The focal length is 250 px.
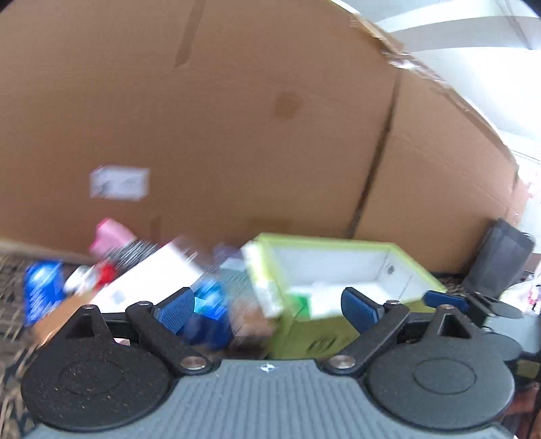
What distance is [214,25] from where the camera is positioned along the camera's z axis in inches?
9.88

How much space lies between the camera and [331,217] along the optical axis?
42.8cm

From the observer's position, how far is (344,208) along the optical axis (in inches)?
16.84

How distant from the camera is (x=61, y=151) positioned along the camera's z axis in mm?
261

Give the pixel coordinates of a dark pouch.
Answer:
[503, 260]

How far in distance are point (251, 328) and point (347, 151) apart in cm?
30.6

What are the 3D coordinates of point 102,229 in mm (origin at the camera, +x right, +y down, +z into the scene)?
(-248, 2, 318)

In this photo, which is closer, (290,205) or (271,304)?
(271,304)

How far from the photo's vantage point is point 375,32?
29.8 cm

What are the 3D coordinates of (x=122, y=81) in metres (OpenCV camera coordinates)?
(-0.194, -0.197, 0.252)

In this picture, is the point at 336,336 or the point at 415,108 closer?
the point at 336,336

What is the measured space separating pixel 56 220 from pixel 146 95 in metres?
0.240

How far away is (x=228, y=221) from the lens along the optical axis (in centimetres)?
38.0

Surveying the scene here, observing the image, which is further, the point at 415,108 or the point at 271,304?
the point at 415,108

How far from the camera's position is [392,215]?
1.465 ft

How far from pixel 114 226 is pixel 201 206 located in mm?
136

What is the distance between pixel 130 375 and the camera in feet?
0.158

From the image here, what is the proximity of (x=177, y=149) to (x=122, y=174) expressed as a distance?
0.287 feet
